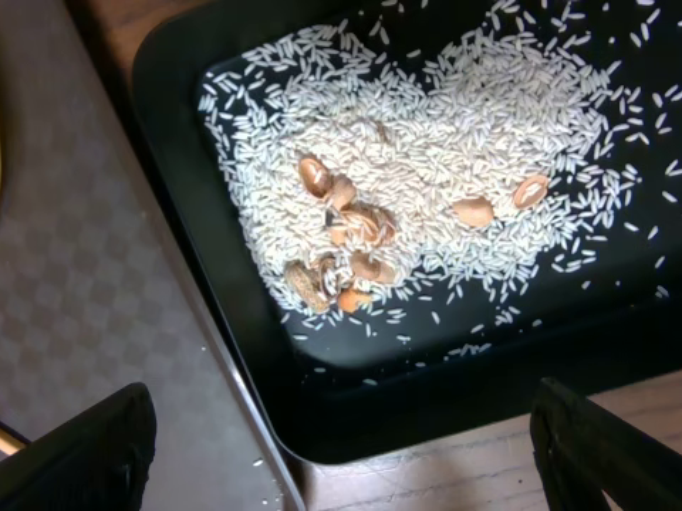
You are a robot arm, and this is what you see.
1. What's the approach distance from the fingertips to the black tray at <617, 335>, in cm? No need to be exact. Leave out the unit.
10
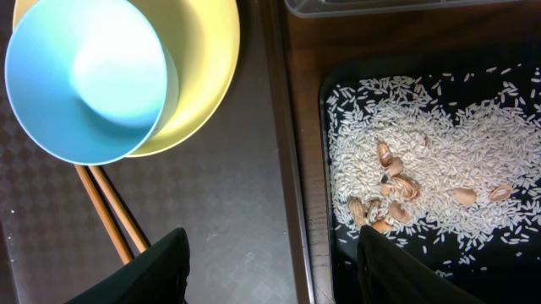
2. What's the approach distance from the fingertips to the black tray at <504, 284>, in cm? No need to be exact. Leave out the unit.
8
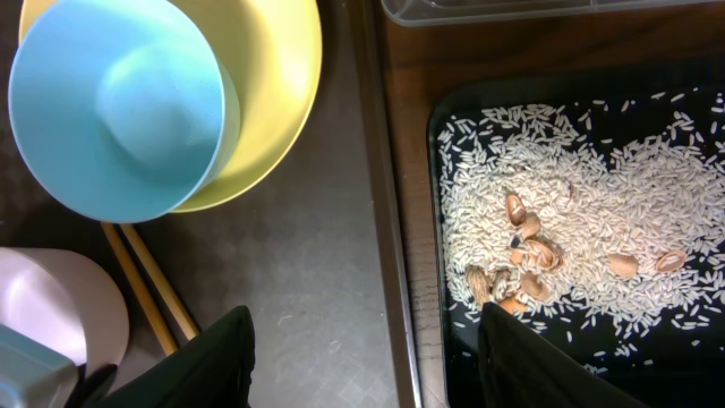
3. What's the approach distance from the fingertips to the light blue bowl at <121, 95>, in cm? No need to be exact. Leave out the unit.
17
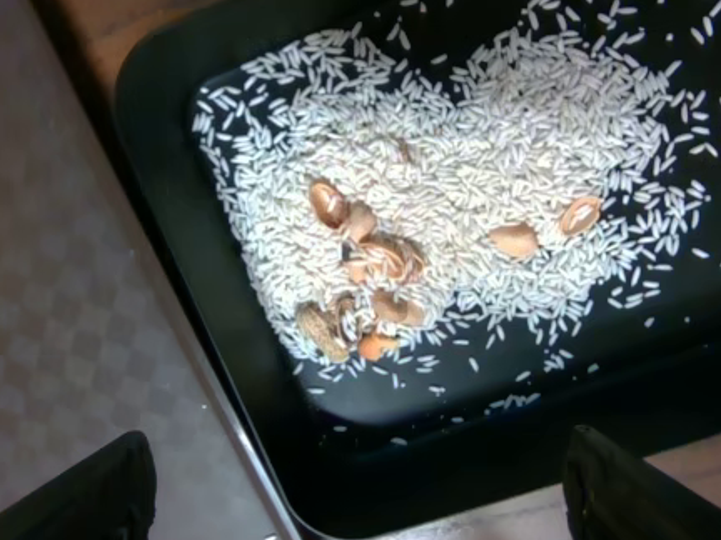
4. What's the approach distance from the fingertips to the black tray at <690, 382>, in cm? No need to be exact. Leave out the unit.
10
